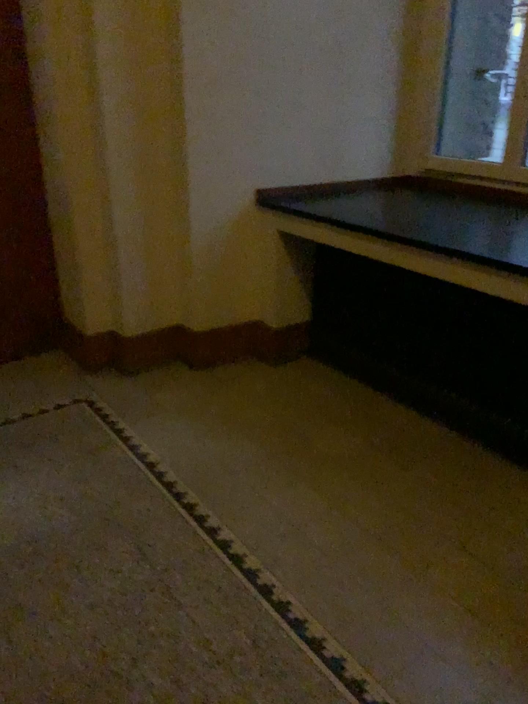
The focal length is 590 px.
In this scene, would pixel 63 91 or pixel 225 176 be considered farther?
pixel 225 176

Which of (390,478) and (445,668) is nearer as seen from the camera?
(445,668)

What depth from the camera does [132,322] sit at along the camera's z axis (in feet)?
10.4

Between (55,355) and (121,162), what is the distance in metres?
1.21

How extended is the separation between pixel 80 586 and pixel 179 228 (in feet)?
6.16

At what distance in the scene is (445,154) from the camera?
3.70 meters

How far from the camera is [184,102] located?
9.22 ft

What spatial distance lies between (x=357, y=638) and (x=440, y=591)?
0.34 meters

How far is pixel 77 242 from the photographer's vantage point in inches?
119

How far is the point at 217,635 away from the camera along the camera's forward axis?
5.57 feet

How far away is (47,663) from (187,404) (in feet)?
4.71

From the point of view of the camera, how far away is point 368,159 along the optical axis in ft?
11.2

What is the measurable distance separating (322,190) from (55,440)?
193 centimetres

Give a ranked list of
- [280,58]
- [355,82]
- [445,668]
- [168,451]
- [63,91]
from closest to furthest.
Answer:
1. [445,668]
2. [168,451]
3. [63,91]
4. [280,58]
5. [355,82]

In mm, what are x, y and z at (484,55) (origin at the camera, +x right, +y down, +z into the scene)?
(1302, -1704, 3463)

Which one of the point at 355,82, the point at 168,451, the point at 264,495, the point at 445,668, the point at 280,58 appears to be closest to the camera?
the point at 445,668

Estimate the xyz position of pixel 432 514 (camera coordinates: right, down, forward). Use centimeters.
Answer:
(63, 63, 218)

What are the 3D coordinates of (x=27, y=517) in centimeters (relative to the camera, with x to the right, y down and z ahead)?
(-86, 63, 215)

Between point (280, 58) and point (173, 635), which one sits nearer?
point (173, 635)

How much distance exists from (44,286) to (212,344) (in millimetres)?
1014

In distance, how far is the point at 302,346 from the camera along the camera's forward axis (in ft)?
11.1

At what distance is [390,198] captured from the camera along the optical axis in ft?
10.5

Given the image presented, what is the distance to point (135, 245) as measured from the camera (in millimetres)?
3049
